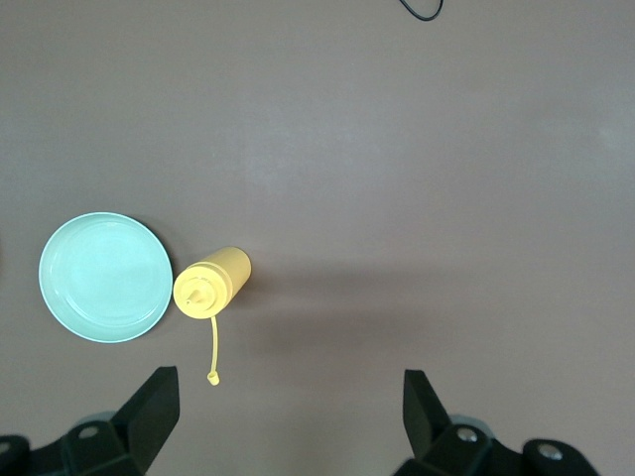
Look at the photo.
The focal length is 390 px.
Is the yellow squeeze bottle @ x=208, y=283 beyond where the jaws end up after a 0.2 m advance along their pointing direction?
yes
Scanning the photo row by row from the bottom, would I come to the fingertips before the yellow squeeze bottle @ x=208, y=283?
yes
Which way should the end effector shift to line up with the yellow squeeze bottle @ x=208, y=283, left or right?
left
